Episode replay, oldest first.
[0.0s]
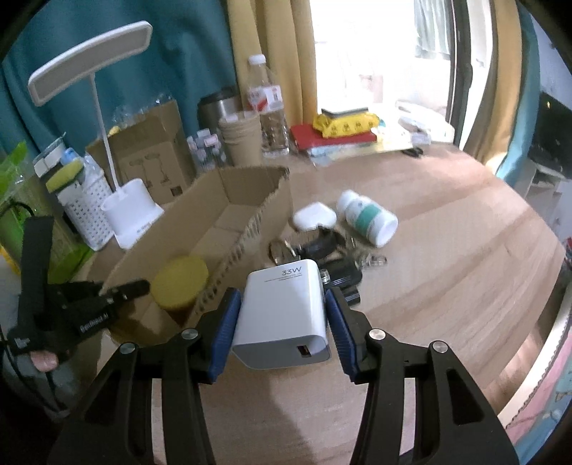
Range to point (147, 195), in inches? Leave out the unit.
13.1
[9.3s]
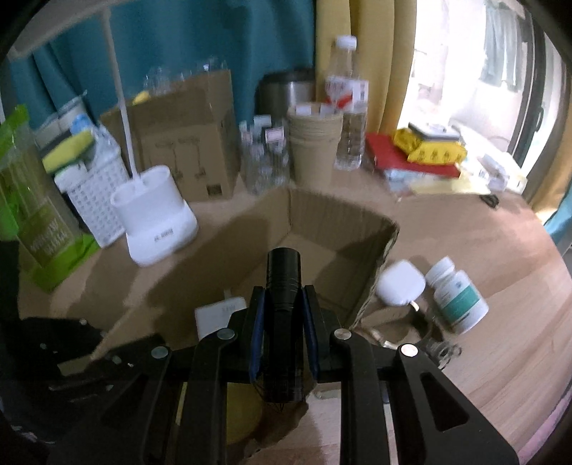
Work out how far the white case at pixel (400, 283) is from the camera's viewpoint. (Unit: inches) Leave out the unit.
7.3
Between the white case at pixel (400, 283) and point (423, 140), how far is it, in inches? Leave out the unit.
9.6
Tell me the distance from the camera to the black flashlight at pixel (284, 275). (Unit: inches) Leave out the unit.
4.6
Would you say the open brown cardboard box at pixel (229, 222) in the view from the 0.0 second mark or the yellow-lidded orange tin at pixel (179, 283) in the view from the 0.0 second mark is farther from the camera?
open brown cardboard box
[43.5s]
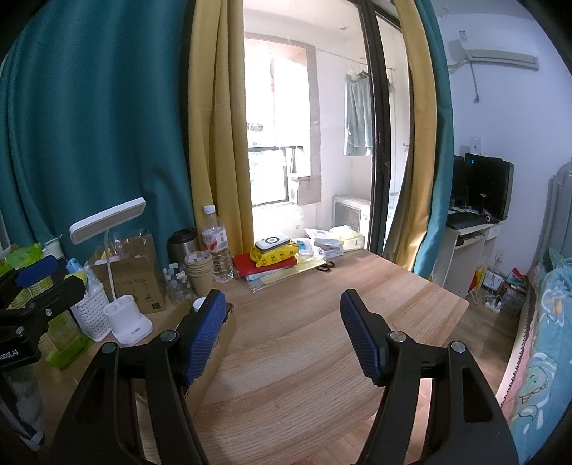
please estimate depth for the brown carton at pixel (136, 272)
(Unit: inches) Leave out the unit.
17.2
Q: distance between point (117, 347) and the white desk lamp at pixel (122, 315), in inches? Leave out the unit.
18.4
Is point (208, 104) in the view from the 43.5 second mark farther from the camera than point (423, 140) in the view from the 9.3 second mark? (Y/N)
Y.
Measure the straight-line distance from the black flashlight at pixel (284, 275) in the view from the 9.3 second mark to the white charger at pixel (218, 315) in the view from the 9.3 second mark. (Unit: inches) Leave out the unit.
3.3
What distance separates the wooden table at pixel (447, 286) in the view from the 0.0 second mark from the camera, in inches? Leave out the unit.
7.7
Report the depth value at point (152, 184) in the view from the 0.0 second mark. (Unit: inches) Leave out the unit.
13.9
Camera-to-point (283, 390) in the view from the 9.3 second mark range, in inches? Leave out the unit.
3.1
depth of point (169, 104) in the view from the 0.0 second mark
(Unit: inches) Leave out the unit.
12.9
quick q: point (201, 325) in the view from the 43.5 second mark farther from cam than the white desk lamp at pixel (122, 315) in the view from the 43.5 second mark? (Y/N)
N.
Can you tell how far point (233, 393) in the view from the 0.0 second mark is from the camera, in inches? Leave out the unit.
6.1
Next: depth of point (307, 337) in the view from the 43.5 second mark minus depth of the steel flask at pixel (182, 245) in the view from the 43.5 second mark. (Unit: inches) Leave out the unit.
-5.0
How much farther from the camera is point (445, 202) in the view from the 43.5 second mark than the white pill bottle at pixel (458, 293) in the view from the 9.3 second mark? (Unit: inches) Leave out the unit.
27.7
